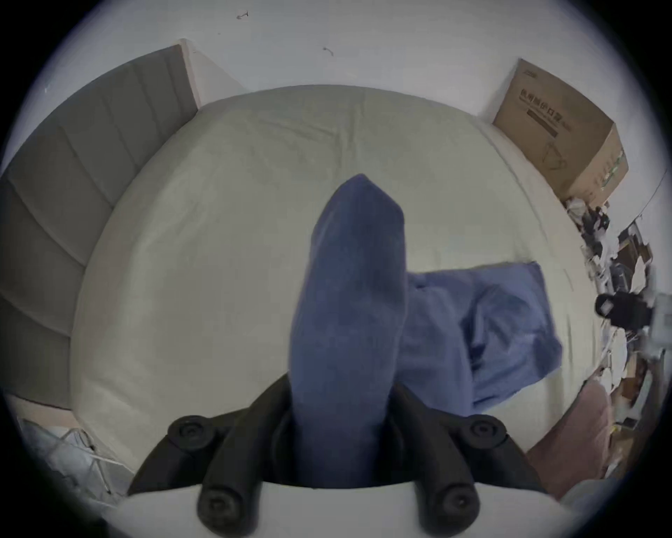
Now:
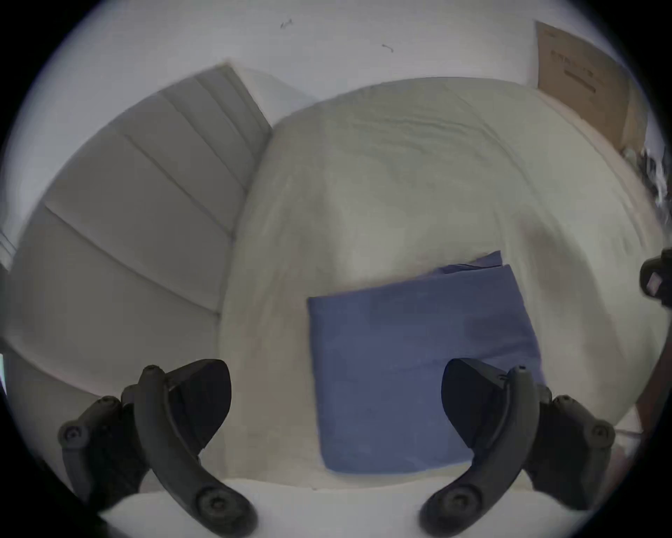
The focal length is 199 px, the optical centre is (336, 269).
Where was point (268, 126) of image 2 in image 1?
[194, 108]
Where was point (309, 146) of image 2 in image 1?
[194, 137]
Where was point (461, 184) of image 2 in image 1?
[249, 187]
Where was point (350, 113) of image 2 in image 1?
[249, 109]
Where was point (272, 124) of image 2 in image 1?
[199, 106]
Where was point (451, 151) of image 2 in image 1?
[275, 156]
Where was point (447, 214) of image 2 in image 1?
[213, 214]
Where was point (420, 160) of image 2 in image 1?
[240, 162]
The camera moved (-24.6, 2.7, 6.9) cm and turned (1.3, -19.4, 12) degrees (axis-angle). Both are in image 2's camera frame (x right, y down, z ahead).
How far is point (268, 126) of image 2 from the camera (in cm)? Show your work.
In image 1: (194, 108)
Lens distortion: too large to triangulate
Estimated depth ≈ 59.9 cm
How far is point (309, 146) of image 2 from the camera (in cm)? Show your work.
In image 1: (194, 137)
Lens distortion: too large to triangulate
Estimated depth ≈ 44.1 cm
